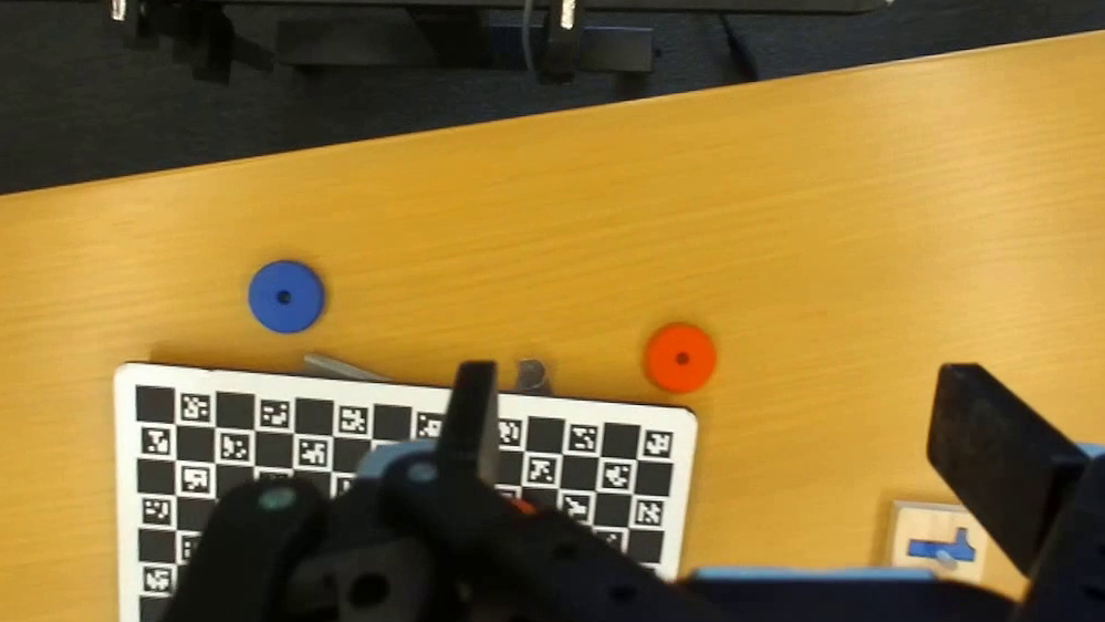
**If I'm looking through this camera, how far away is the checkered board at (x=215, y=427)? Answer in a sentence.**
Along the camera's viewing axis, the checkered board at (x=215, y=427) is 421 millimetres out.

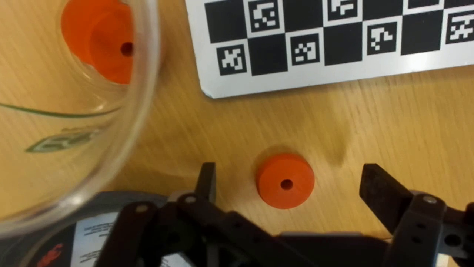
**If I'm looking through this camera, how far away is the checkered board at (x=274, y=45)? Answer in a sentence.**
Along the camera's viewing axis, the checkered board at (x=274, y=45) is 147 millimetres out.

